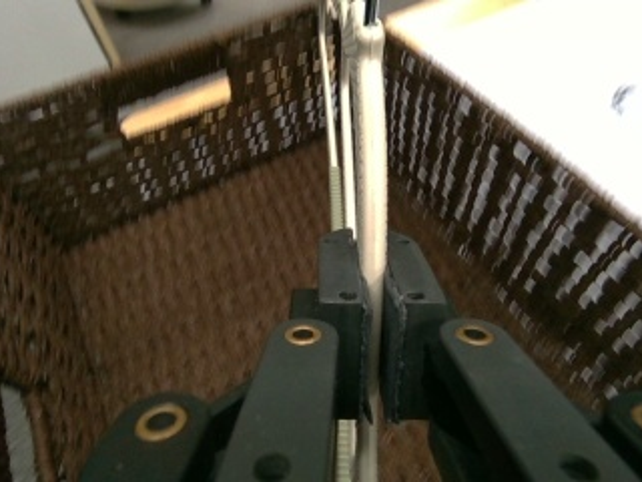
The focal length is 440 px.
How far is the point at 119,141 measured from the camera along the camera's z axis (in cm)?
29.3

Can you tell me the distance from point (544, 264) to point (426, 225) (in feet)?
0.331

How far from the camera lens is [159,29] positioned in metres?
1.643

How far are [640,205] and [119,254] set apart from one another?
397 mm

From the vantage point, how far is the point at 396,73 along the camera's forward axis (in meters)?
0.278

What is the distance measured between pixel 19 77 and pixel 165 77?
1.205m

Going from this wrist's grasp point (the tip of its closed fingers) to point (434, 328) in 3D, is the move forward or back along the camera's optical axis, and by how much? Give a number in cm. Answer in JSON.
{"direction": "back", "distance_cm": 3.4}

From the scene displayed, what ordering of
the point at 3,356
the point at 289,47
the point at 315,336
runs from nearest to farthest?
the point at 315,336 < the point at 3,356 < the point at 289,47

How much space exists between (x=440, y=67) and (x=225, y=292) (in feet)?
0.640

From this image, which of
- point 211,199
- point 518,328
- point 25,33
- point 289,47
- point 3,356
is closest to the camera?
point 3,356

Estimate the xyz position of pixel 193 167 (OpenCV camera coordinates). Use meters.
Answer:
(-0.099, -0.057, 0.337)

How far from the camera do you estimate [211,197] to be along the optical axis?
0.348 meters

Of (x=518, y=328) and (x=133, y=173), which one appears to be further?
(x=133, y=173)

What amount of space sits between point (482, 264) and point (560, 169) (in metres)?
0.107

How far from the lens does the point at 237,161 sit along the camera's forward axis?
355 millimetres

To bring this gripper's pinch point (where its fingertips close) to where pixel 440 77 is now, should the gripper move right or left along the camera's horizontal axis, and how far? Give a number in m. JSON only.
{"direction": "right", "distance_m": 0.057}

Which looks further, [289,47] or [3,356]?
[289,47]

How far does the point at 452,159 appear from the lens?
267 millimetres

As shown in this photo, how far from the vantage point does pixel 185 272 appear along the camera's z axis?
0.310 metres

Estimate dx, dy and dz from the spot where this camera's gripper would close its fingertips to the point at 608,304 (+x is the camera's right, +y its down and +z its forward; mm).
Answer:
(127, 22, 91)

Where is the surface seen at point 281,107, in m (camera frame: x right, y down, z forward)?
(-0.031, -0.105, 0.343)

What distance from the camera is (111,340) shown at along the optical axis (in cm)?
28.4

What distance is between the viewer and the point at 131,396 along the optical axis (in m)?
0.263

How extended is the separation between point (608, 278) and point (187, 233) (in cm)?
26.7

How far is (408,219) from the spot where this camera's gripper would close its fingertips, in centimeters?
22.2

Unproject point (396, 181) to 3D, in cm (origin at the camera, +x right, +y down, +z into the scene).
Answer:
(5.9, -4.7, 34.4)

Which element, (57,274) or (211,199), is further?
(211,199)
